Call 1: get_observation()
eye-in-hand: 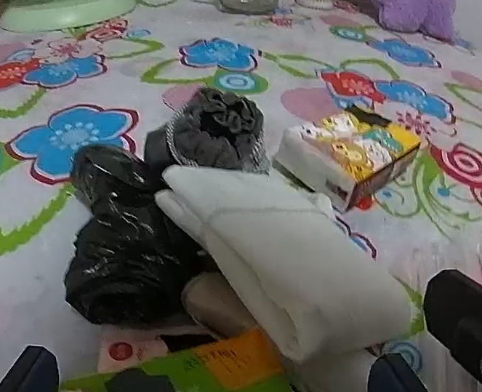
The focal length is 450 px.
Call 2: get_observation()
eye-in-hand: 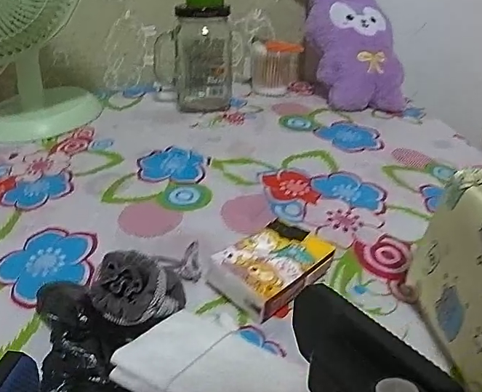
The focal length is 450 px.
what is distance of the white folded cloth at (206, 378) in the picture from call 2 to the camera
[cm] Around 18.9 cm.
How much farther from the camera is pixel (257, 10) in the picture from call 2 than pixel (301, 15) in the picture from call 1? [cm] 13.0 cm.
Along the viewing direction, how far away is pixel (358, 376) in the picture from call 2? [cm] Around 7.7 cm.
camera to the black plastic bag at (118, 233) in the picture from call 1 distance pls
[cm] Around 16.0 cm.
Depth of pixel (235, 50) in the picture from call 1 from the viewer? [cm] Around 40.2 cm.
